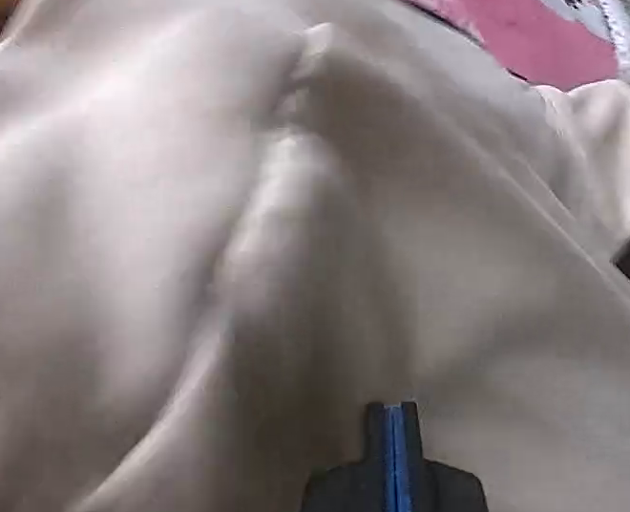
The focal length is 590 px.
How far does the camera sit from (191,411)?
7.7 cm

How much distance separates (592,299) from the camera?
0.517ft

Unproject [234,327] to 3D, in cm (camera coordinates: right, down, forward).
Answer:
(-1.2, 1.0, 8.4)

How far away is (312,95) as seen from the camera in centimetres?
11.6

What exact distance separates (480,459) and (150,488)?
77mm

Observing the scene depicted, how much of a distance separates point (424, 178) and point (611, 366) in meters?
0.085

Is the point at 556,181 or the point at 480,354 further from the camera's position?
the point at 556,181

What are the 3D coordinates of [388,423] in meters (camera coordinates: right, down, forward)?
(0.011, 0.026, 0.089)

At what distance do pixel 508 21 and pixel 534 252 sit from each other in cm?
23.3

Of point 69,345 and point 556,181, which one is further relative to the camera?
point 556,181

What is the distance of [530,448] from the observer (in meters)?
0.130

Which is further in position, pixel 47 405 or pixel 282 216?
pixel 282 216

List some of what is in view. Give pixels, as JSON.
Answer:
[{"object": "cream garment", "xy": [106, 233]}]

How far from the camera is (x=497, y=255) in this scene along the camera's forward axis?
0.456 feet

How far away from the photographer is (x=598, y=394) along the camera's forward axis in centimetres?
15.2

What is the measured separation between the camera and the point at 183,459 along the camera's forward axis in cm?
7.5

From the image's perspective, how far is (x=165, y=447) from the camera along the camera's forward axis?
0.075 m

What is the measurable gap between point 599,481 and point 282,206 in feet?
0.383
